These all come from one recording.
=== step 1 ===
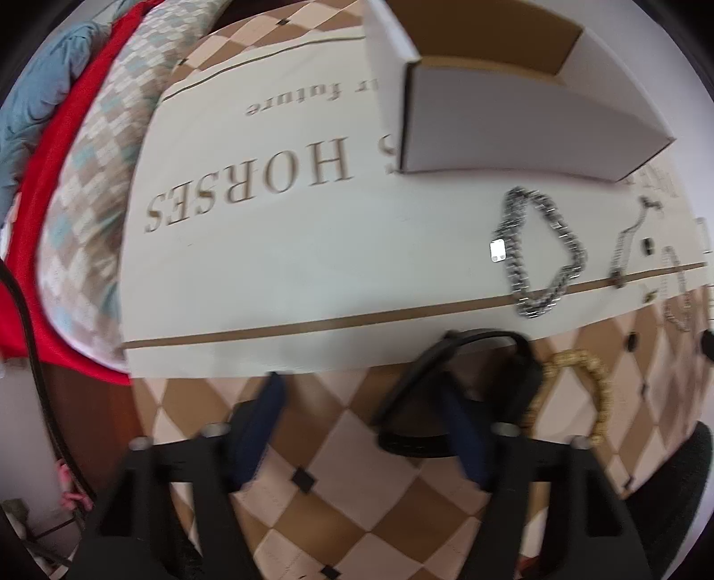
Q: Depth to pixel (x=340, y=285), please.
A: 12.8 cm
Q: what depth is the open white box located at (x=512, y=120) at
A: 8.3 cm
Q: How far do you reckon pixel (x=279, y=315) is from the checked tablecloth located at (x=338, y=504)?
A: 10.7 cm
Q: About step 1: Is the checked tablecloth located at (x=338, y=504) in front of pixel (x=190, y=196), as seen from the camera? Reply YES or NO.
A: YES
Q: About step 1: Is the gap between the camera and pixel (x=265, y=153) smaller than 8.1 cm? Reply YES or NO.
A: NO
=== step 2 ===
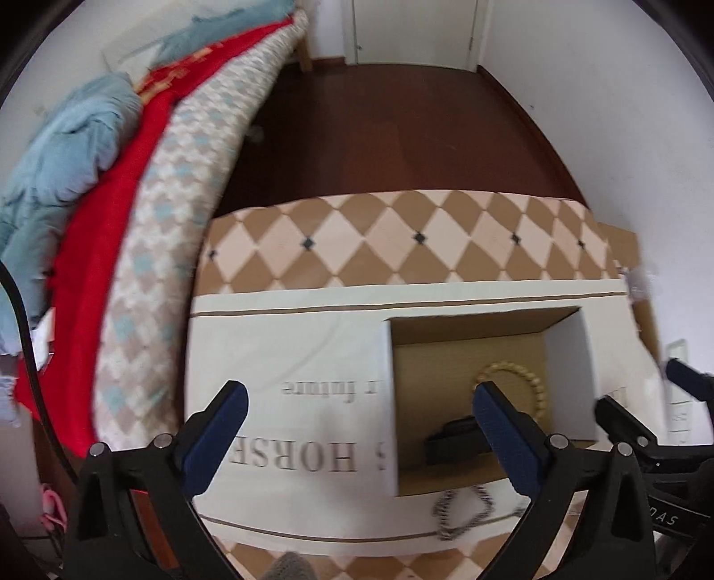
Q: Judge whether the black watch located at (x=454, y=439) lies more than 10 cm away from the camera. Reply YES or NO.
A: YES
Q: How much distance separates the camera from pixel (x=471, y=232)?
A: 28.5 cm
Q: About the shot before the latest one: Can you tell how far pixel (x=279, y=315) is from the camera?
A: 12.9 cm
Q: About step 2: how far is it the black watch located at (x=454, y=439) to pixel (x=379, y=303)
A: 14.2 cm
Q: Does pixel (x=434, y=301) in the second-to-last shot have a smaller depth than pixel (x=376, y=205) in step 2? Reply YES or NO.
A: YES
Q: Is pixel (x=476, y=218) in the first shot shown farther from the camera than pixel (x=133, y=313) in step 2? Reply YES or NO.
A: NO
